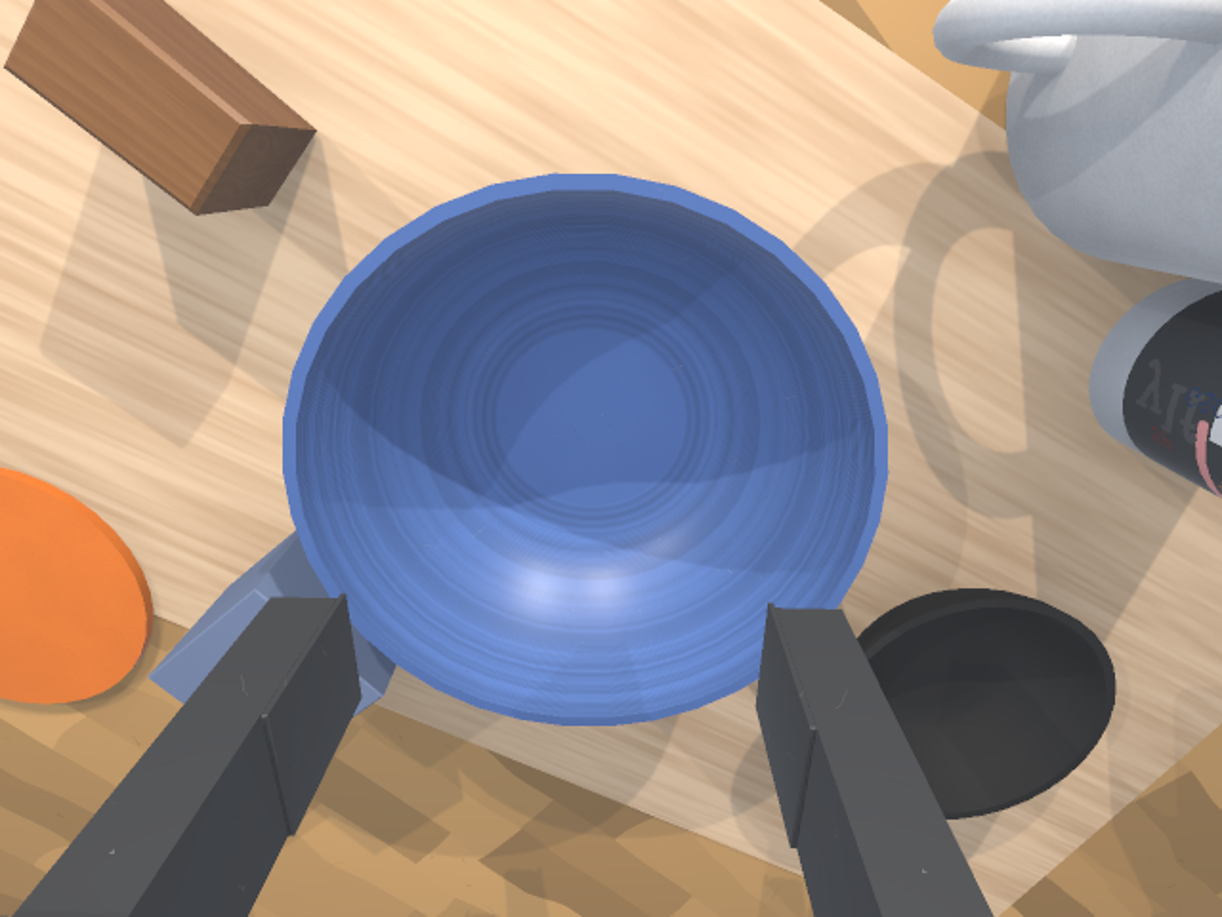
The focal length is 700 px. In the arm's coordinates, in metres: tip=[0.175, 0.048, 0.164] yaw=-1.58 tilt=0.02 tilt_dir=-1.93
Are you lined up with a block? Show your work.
Block: at (161, 100)
Where the gripper would land: (578, 457)
Offset right in the image ≈ -0.084 m
Offset up in the image ≈ 0.093 m
Image right, in the arm's axes = (cos(yaw), sin(yaw)) = (cos(-1.58), sin(-1.58)) = (-0.009, -1.000)
Image up, in the arm's axes = (-sin(yaw), cos(yaw)) = (1.000, -0.009)
Move = offset right * image right + offset up * image up = -0.084 * (-0.009, -1.000) + 0.093 * (1.000, -0.009) = (0.094, 0.083) m
Target = tip + move = (0.175, 0.048) + (0.094, 0.083) = (0.269, 0.131) m
Distance to move = sqrt(0.094^2 + 0.083^2) = 0.125 m
Lined up (within 0.02 m)? 0.125 >= 0.02, so no
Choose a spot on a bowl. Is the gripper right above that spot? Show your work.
Bowl: at (583, 447)
Where the gripper would land: (578, 457)
Offset right in the image ≈ 0.002 m
Offset up in the image ≈ 0.003 m
Image right, in the arm's axes = (cos(yaw), sin(yaw)) = (cos(-1.58), sin(-1.58)) = (-0.009, -1.000)
Image up, in the arm's axes = (-sin(yaw), cos(yaw)) = (1.000, -0.009)
Move = offset right * image right + offset up * image up = 0.002 * (-0.009, -1.000) + 0.003 * (1.000, -0.009) = (0.003, -0.002) m
Target = tip + move = (0.175, 0.048) + (0.003, -0.002) = (0.178, 0.046) m
Distance to move = sqrt(0.003^2 + (-0.002)^2) = 0.004 m
Lined up (within 0.02 m)? 0.004 < 0.02, so yes
